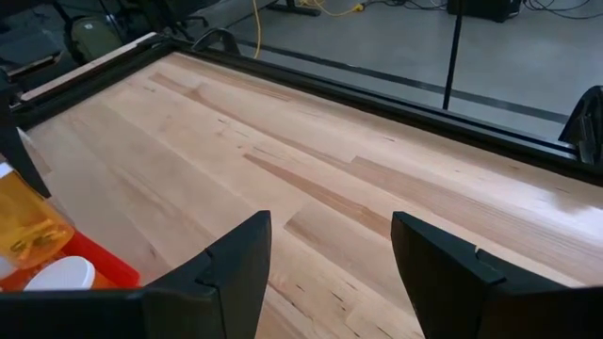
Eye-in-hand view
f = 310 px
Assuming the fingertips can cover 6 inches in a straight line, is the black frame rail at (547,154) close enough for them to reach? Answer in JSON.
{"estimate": false}
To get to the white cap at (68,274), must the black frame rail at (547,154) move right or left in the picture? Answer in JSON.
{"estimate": "left"}
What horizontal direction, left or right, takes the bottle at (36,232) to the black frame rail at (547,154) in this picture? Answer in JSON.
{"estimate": "right"}
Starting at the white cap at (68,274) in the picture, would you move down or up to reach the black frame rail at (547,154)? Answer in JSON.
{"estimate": "up"}
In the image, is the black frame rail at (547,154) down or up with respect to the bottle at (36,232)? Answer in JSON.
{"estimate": "up"}
